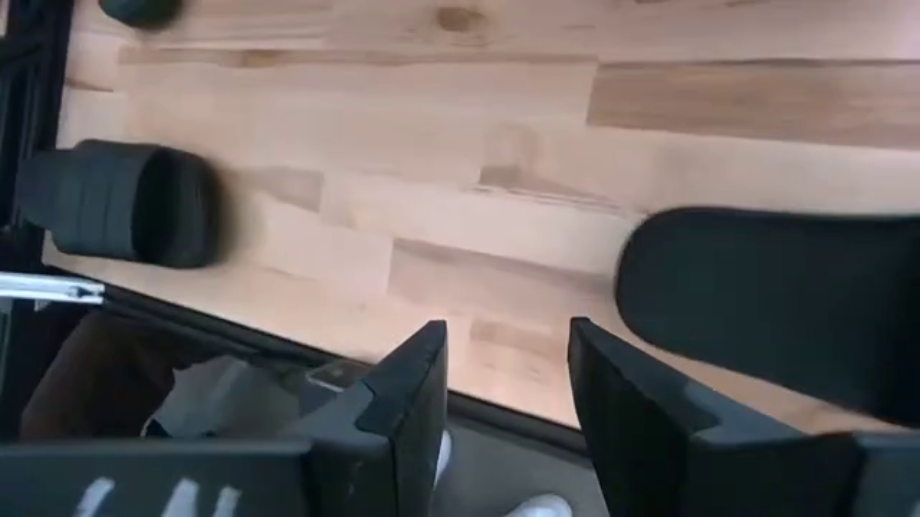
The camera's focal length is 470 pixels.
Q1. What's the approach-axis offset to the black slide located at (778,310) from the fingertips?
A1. 0.11 meters

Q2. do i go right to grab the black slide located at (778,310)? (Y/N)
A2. Y

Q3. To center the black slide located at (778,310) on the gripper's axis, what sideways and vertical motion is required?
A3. right by 0.14 meters, down by 0.05 meters

